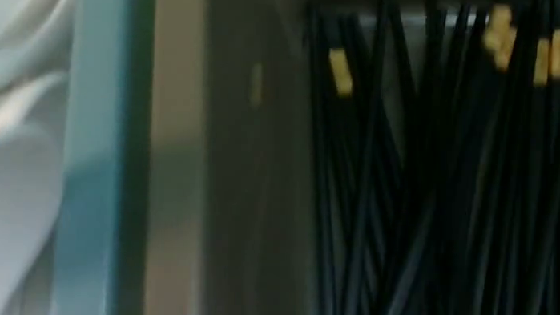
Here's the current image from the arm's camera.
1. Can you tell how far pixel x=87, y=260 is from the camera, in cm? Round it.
Estimated at 19 cm.
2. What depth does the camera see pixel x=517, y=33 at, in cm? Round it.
Depth: 28 cm.
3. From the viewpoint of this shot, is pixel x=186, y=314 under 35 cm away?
yes
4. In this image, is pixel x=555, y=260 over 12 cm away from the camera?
yes
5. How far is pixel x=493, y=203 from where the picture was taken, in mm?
Roughly 257 mm from the viewpoint.
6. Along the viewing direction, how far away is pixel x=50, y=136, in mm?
I'd say 183 mm.
